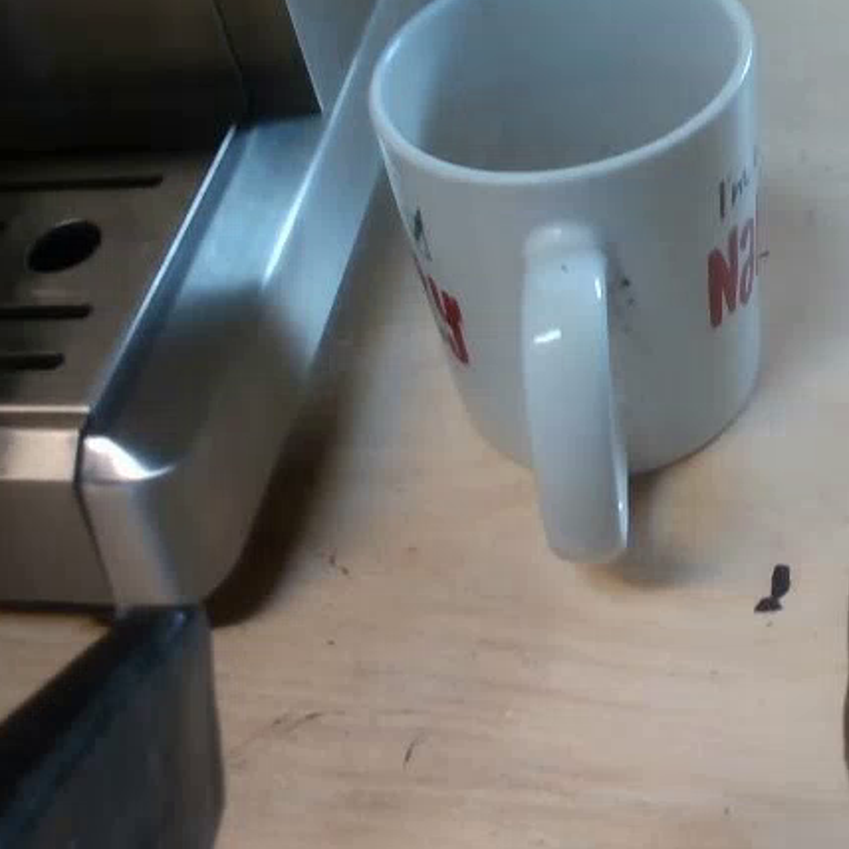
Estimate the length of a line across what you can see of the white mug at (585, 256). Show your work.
Physical size ≈ 7.5 cm
Opposite edges: (429, 301), (755, 208)
Size in the image = √((755 - 429)² + (301 - 208)²) = 339 px
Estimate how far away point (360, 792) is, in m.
0.253
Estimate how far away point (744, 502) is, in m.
0.286
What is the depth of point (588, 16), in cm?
28.5
